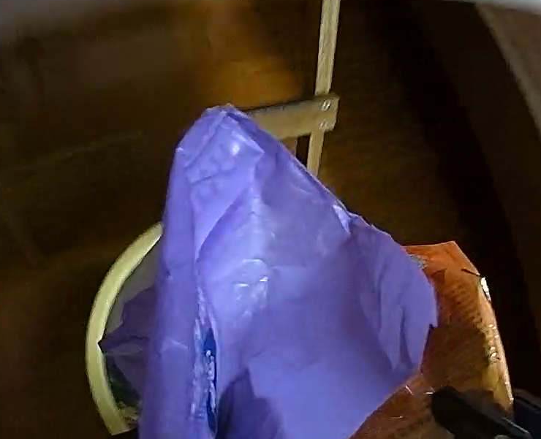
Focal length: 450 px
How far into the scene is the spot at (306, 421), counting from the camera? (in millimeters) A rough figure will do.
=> Somewhere near 84mm.
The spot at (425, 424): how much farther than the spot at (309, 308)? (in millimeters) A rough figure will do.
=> Something like 45mm.
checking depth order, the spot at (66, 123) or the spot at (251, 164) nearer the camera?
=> The spot at (251, 164) sits closer.
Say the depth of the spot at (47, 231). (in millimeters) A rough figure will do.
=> 551mm, roughly.
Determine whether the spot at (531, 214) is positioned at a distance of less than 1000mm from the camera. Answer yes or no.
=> yes
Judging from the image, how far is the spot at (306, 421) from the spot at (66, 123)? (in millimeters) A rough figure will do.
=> My estimate is 625mm.
